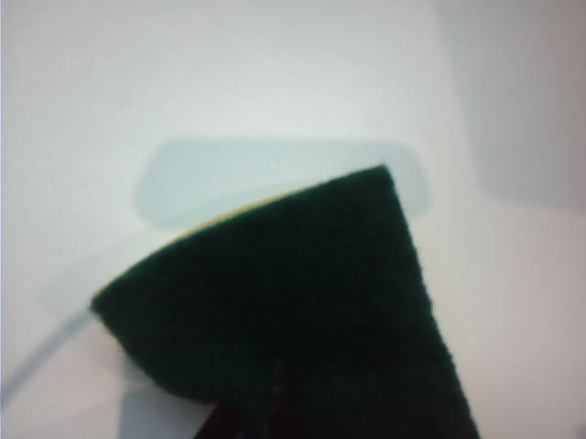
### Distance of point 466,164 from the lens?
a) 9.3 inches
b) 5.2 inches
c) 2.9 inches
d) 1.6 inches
b)

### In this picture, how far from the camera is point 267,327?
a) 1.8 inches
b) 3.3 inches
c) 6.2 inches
b)

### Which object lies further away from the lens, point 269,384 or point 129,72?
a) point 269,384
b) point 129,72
b)

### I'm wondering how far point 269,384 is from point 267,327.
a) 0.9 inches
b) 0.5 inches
b)

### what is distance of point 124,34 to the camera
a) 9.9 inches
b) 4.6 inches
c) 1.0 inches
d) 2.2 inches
b)

